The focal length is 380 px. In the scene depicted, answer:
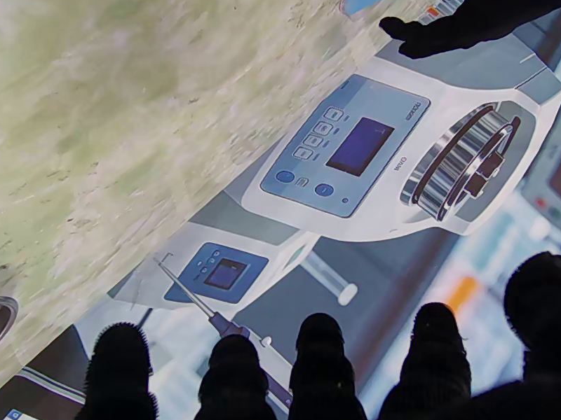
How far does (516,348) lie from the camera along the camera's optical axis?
1.956ft

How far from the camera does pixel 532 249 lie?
65.8 cm

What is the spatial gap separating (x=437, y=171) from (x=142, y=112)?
57.9cm

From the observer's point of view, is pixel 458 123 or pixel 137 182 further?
pixel 458 123

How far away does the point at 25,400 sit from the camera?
1.728ft

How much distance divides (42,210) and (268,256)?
0.38 metres

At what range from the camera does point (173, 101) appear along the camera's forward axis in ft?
0.91

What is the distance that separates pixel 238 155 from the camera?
510mm

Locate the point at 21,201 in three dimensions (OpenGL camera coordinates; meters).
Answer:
(-0.147, 0.005, -0.232)

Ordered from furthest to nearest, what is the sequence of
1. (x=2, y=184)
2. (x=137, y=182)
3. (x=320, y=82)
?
(x=320, y=82)
(x=137, y=182)
(x=2, y=184)

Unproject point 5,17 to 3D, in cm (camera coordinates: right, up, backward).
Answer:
(-9.7, 6.8, -14.5)

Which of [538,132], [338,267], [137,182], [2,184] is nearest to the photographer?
[2,184]

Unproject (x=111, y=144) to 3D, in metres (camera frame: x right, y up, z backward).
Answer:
(-0.109, 0.043, -0.260)

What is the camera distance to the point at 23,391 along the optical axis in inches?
20.86

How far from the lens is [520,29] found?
0.86m

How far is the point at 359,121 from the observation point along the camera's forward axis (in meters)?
0.71

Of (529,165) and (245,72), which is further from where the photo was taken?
(529,165)

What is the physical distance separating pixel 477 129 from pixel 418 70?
0.565 feet

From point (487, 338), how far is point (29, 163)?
65.0 centimetres

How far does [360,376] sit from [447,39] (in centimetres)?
46.4

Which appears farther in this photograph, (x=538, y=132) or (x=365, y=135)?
(x=538, y=132)

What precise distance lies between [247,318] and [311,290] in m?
0.11

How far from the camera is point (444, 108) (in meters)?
0.75
